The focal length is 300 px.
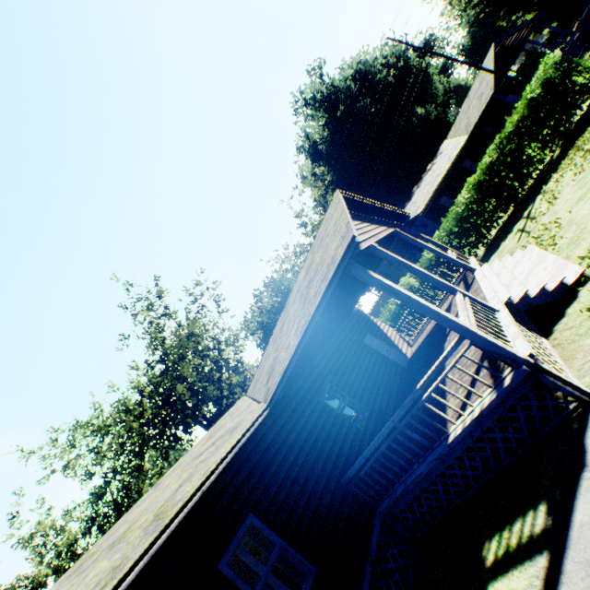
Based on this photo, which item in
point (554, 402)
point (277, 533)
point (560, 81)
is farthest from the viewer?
point (560, 81)

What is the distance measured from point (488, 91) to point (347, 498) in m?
32.8

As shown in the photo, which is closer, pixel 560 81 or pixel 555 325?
pixel 555 325

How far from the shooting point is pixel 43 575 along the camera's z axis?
35.2 m

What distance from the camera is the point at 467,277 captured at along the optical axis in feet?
40.0

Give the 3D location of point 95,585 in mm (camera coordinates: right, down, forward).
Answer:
(-2873, 4186, 4246)

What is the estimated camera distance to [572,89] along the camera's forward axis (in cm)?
1341

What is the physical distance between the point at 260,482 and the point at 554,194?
1436cm

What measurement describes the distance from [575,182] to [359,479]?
1202 centimetres

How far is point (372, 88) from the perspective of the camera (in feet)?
152

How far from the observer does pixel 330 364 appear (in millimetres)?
11219

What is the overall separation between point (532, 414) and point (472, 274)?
7442mm

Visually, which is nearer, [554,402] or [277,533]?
[554,402]

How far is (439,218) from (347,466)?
84.5 ft

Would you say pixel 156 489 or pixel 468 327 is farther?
pixel 156 489

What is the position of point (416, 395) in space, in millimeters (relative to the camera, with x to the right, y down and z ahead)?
(2411, 2008, 5867)

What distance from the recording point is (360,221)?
10391 millimetres

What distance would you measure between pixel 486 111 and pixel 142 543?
41461 millimetres

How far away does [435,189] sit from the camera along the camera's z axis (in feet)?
88.4

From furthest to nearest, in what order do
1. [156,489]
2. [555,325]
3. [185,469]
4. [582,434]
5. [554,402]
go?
1. [156,489]
2. [185,469]
3. [555,325]
4. [554,402]
5. [582,434]

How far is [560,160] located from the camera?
1305cm

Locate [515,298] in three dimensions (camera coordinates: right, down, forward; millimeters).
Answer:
(5482, 80, 7324)

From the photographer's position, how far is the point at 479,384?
6016mm
